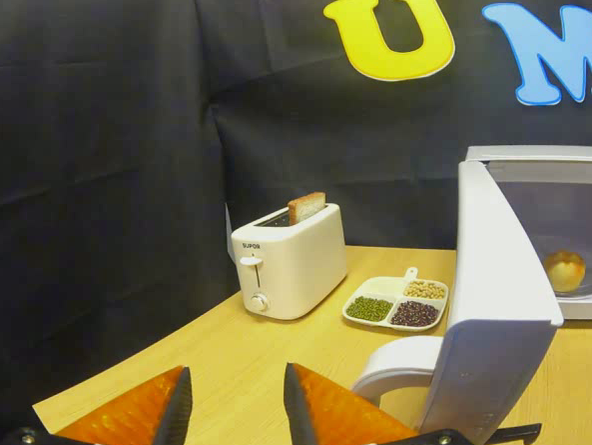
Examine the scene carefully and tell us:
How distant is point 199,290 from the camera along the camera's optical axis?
87.9 cm

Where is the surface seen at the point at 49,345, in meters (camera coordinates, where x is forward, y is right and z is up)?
(0.541, -0.555, -0.322)

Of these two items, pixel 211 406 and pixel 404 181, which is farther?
pixel 404 181

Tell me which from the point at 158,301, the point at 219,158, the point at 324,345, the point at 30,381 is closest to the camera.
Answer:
the point at 324,345

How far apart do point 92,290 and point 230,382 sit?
49.4 cm

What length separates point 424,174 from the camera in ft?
2.310

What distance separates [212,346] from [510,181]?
0.457 m

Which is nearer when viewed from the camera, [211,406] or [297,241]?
[211,406]

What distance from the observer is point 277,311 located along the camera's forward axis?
1.573 ft

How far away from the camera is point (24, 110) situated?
0.491m

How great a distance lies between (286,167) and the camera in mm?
874

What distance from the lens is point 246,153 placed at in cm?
91.9

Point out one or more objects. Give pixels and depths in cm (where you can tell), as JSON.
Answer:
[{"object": "microwave door handle", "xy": [395, 365]}, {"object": "white microwave door", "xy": [492, 317]}, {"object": "small round golden bun", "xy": [564, 269]}, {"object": "cream toaster", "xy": [290, 260], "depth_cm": 44.8}]

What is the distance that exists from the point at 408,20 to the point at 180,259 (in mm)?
920

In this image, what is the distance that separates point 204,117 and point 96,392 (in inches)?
32.73

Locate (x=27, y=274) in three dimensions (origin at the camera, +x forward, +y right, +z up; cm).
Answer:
(51.8, -56.7, -12.1)

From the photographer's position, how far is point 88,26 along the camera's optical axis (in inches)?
22.55

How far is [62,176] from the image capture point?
1.910ft
